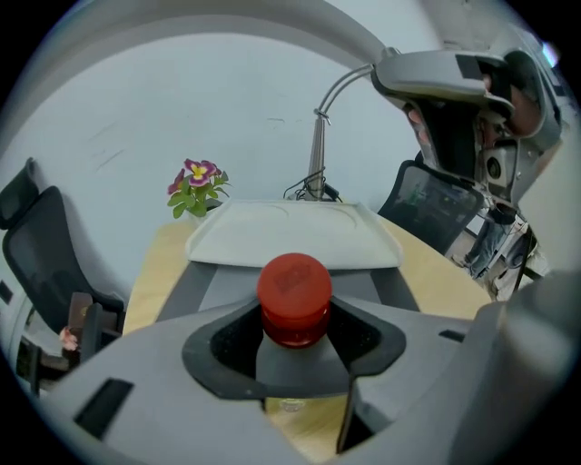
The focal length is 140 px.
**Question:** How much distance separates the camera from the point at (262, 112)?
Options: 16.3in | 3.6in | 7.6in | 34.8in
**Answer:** 16.3in

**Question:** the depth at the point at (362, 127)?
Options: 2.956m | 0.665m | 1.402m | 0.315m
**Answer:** 0.665m

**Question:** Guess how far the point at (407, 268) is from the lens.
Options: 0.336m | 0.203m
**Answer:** 0.203m

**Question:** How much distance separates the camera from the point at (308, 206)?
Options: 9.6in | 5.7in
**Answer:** 9.6in

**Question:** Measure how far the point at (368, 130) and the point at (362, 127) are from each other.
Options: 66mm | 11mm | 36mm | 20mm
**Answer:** 66mm

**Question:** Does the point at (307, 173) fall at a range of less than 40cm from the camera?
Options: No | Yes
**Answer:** No

